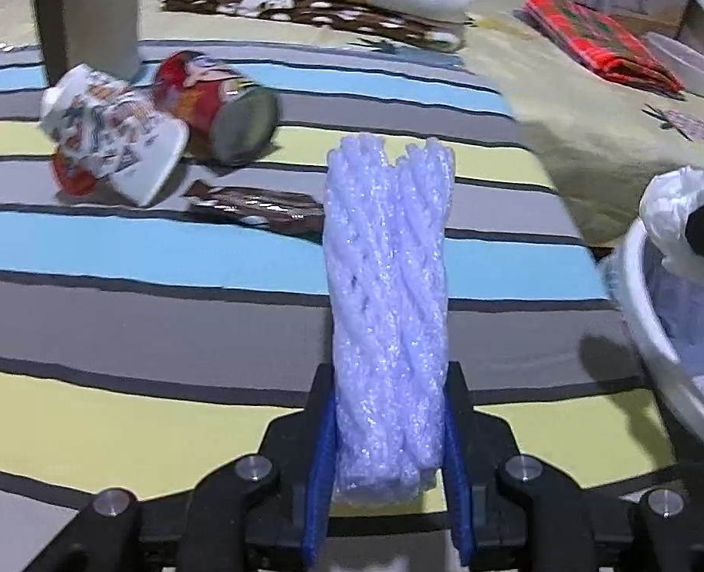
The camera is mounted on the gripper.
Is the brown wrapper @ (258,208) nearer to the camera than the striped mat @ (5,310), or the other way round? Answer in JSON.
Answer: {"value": "striped mat"}
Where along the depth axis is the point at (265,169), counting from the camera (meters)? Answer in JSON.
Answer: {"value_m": 0.279}
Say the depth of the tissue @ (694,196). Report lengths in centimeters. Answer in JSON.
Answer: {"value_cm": 13.4}
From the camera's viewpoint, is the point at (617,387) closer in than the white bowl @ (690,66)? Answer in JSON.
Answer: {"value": true}
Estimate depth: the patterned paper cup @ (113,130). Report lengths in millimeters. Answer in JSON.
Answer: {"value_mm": 220}
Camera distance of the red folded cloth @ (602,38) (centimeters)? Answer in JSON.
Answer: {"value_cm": 80.4}
